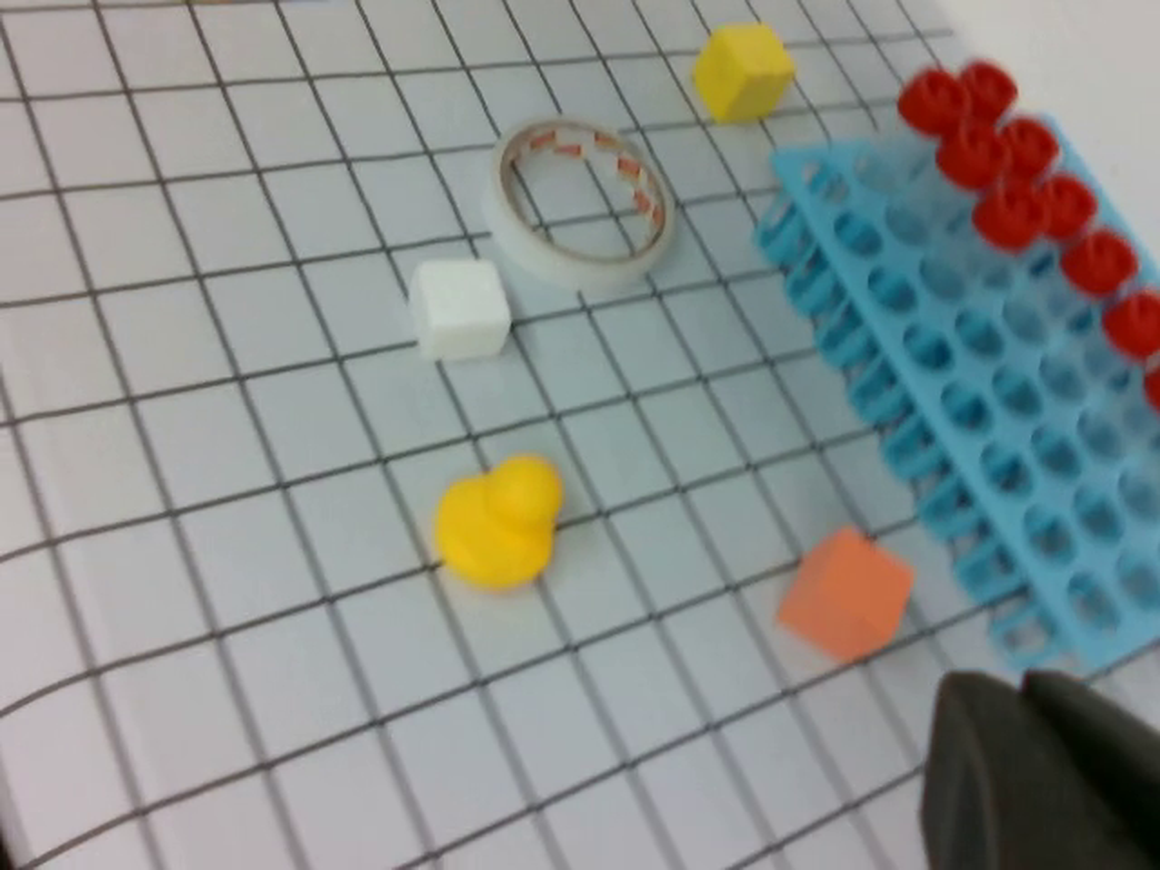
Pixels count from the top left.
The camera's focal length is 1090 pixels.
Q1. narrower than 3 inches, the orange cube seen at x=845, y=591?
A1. Yes

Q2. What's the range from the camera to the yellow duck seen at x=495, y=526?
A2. About 16.1 inches

